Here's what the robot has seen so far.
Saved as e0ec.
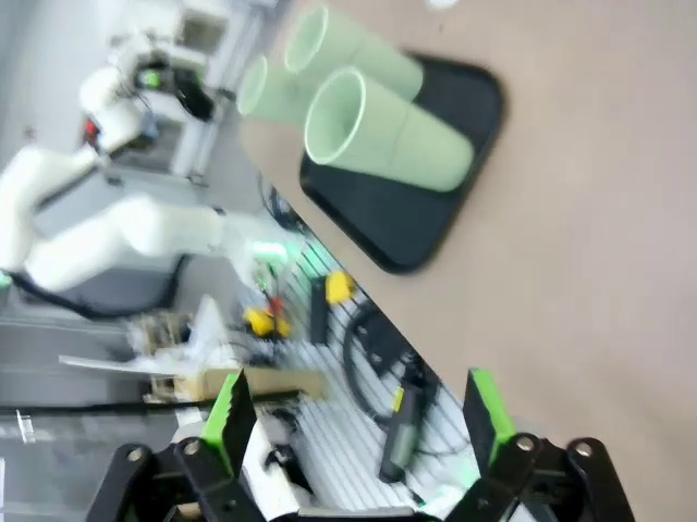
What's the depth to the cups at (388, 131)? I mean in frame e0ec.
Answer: 0.31 metres
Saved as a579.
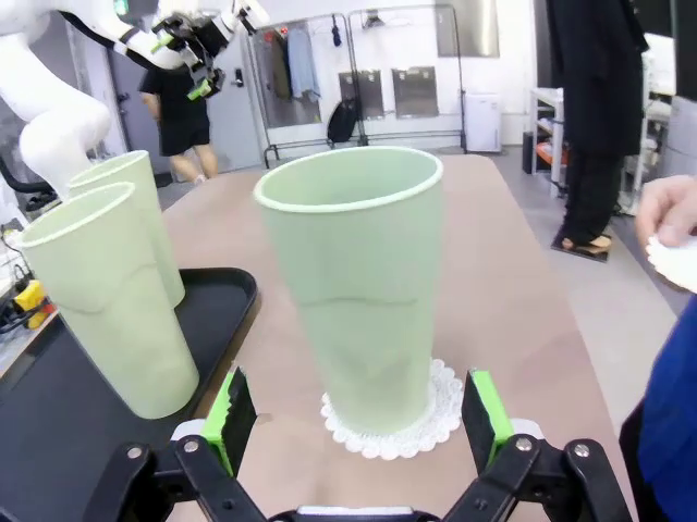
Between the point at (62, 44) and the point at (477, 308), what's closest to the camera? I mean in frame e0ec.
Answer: the point at (477, 308)
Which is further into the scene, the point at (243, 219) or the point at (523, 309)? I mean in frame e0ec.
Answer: the point at (243, 219)
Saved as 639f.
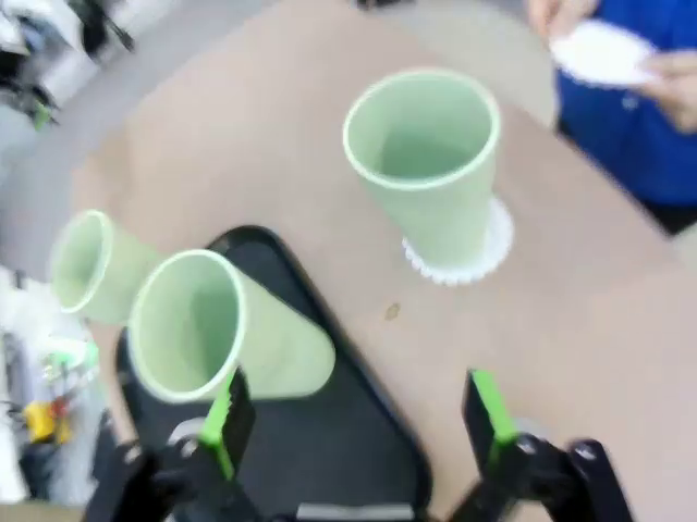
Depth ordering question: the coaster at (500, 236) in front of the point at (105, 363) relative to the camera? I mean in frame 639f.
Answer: yes
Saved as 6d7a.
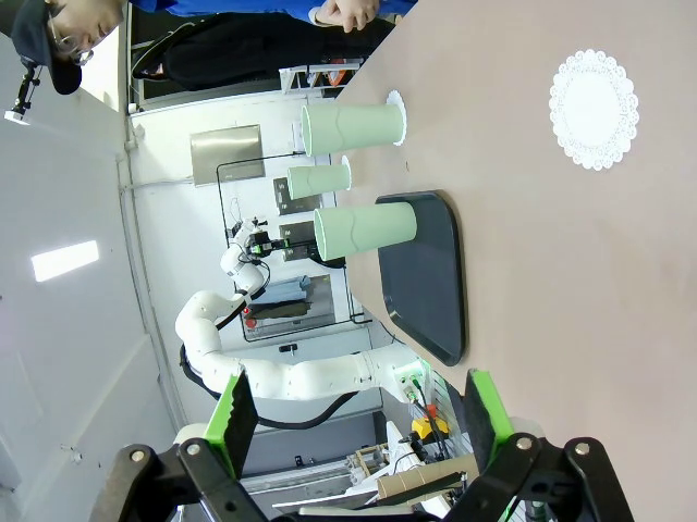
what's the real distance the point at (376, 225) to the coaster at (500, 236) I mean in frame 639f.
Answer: 0.12 metres
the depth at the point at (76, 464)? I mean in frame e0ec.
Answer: 2.10 metres
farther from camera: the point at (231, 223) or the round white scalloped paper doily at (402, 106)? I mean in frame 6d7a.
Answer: the point at (231, 223)
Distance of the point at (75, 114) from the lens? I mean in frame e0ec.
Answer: 2.94 metres
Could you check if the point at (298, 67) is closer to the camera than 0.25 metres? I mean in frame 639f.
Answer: no
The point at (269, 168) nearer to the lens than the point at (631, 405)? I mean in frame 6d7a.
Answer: no
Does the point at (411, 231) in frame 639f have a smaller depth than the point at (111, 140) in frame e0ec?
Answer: yes
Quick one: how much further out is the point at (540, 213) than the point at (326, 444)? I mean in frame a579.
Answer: 2.09 metres
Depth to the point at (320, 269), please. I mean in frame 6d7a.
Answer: 4.53 metres
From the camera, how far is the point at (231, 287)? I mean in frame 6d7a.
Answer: 4.25 metres
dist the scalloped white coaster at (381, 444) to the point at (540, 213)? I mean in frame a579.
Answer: 2.47 metres
